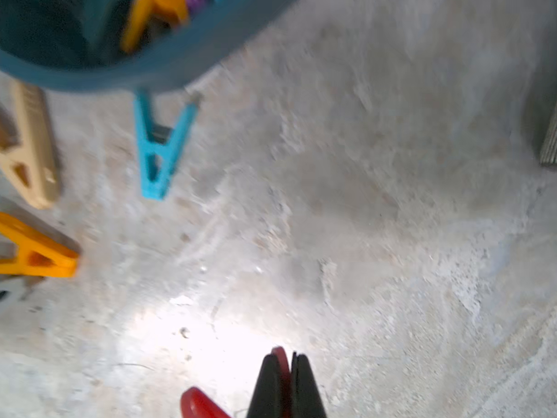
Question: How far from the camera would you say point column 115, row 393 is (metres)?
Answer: 0.17 m

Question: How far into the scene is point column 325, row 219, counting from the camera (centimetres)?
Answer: 16 cm

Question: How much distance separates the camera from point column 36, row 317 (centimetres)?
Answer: 17 cm

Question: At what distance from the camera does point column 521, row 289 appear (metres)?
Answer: 0.17 m

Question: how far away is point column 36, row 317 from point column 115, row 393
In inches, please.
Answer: 2 in

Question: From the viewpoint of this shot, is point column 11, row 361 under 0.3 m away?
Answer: yep

